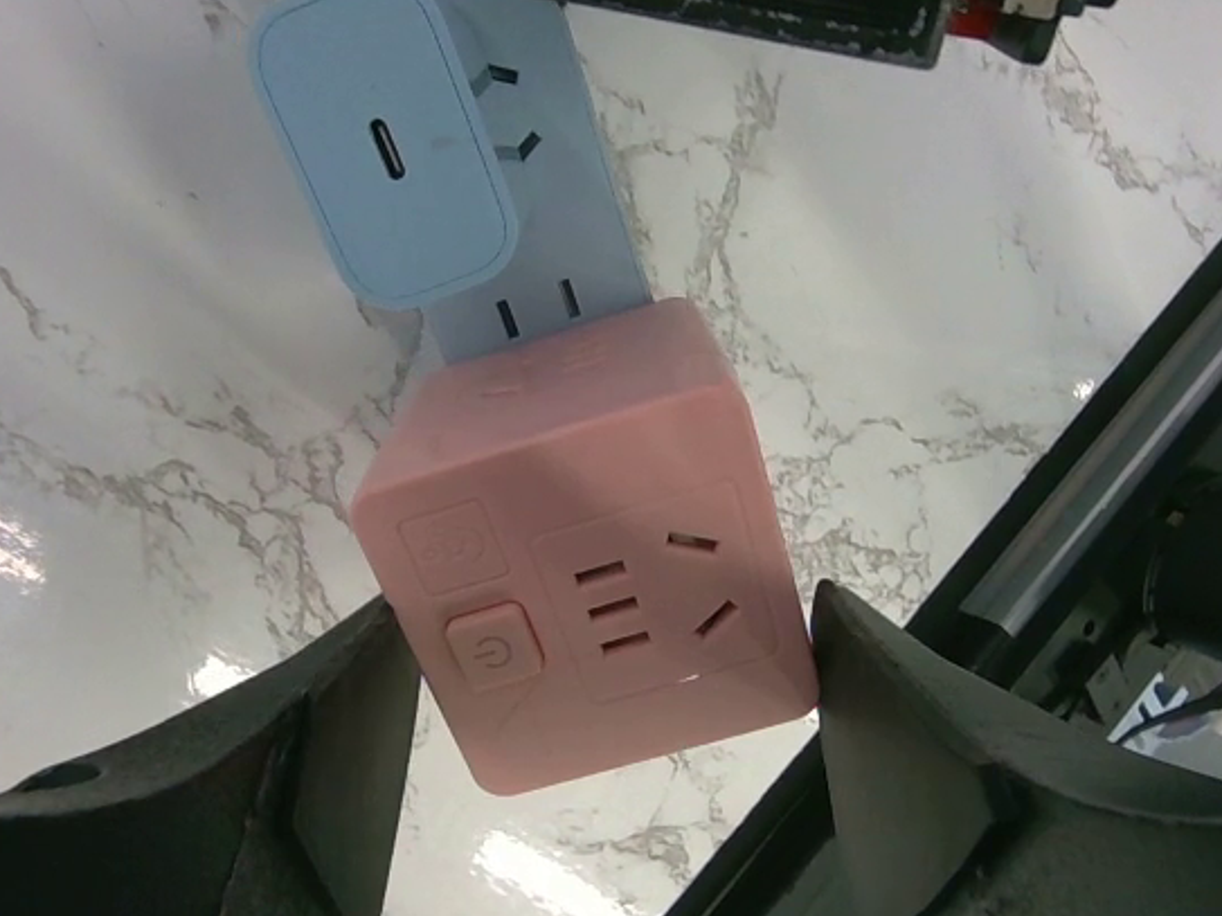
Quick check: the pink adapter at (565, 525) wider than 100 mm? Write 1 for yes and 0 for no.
0
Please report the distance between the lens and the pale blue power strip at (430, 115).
124 mm
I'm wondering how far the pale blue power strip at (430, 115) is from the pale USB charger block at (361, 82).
10 mm
